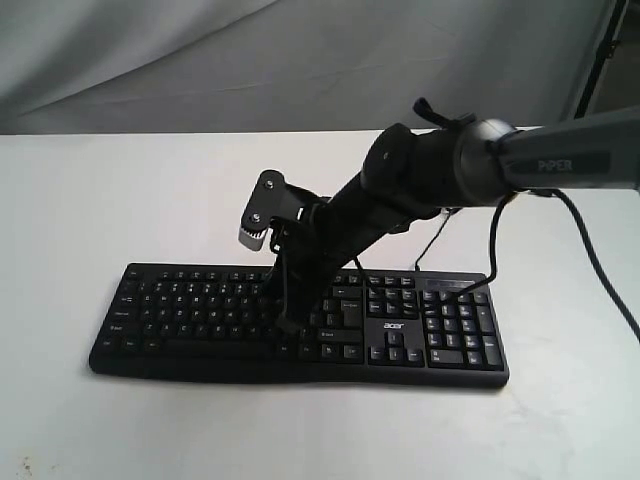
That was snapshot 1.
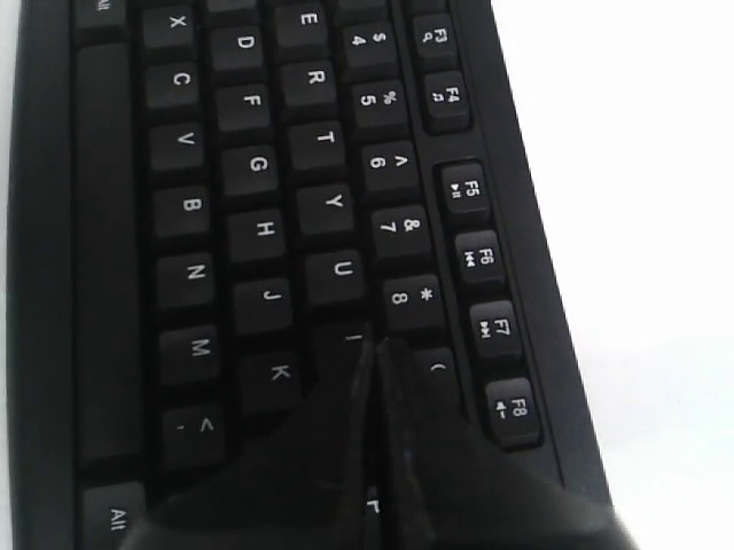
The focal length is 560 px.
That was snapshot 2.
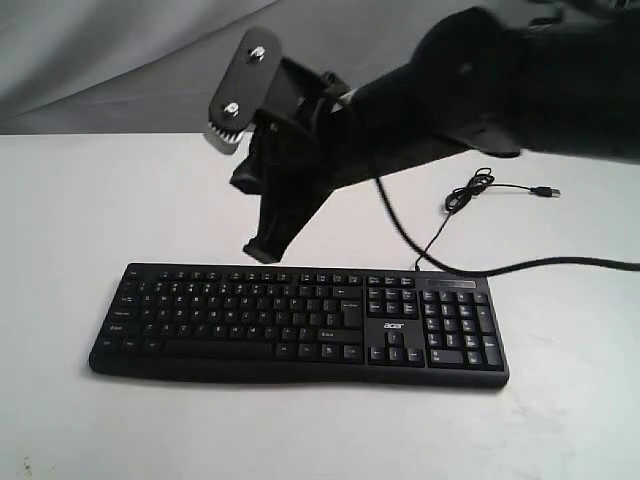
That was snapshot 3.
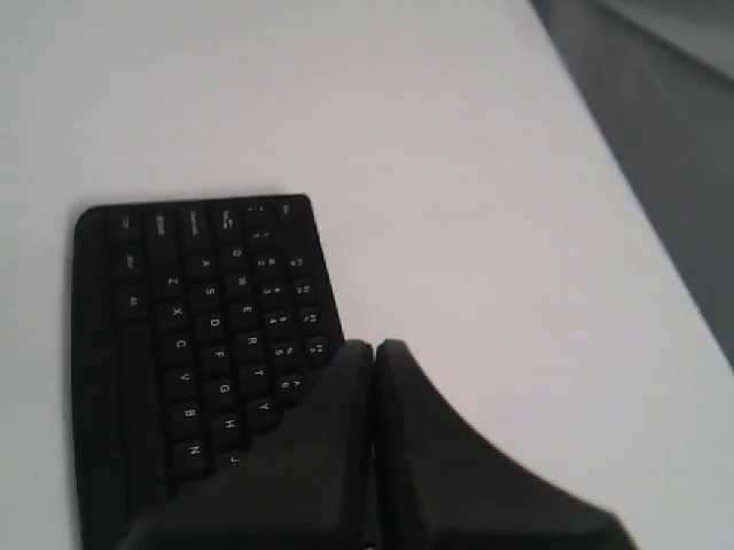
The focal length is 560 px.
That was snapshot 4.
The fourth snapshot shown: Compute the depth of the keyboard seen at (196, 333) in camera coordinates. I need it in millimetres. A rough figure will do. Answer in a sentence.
It's 315 mm away.
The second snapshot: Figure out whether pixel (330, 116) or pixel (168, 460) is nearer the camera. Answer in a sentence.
Pixel (168, 460) is closest.
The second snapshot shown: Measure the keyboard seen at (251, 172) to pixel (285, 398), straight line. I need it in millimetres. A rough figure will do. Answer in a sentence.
My estimate is 61 mm.
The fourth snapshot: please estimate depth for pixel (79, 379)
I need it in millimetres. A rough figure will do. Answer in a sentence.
Pixel (79, 379) sits about 294 mm away.
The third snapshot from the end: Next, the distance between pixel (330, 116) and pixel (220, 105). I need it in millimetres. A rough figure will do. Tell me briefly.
roughly 31 mm
